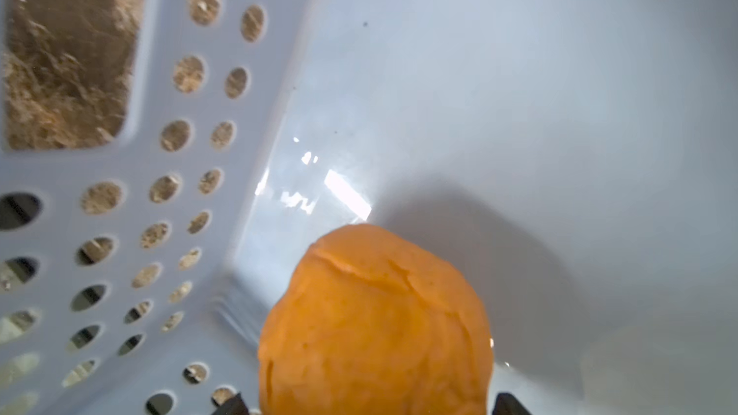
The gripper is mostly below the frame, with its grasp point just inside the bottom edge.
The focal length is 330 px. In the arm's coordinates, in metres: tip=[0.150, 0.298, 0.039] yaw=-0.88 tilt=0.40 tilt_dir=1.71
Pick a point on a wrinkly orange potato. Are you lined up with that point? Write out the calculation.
Wrinkly orange potato: pixel (375, 345)
Spot straight below the gripper: (370, 414)
Offset right in the image ~ 0.006 m
Offset up in the image ~ 0.030 m
Image right, in the arm's axes = (cos(yaw), sin(yaw)) = (cos(-0.88), sin(-0.88)) = (0.637, -0.771)
Image up, in the arm's axes = (-sin(yaw), cos(yaw)) = (0.771, 0.637)
Move = offset right * image right + offset up * image up = 0.006 * (0.637, -0.771) + 0.030 * (0.771, 0.637) = (0.027, 0.014) m
Target = tip + move = (0.150, 0.298) + (0.027, 0.014) = (0.177, 0.312) m
Length of the move = sqrt(0.027**2 + 0.014**2) = 0.030 m
Lined up (within 0.02 m)? 0.030 >= 0.02, so no
